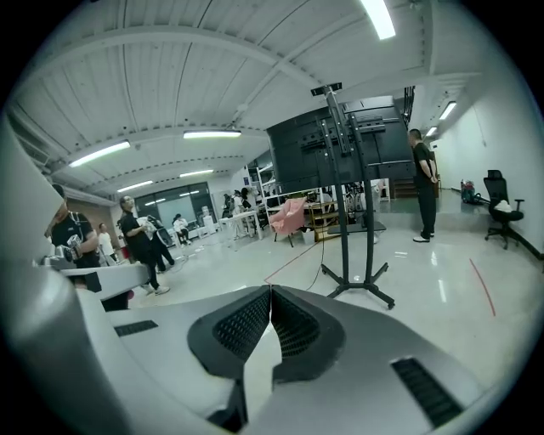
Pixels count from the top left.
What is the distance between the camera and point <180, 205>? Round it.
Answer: 4.5m.
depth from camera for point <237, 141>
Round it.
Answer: 3.4m.
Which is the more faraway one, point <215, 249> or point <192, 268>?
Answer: Point <215, 249>.
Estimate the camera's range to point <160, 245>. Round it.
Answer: 2.6m.
